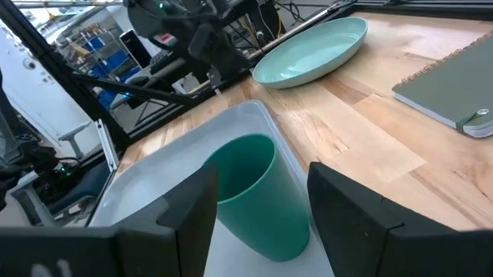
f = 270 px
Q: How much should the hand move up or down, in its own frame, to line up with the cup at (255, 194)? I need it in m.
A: 0.062 meters down
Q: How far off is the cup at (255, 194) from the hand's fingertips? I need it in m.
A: about 0.098 meters
